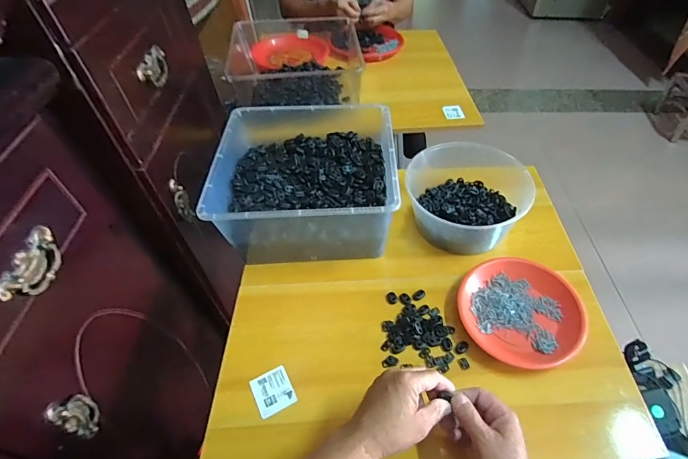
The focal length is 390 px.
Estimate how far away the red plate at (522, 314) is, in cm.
60.9
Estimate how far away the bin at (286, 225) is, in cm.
71.1
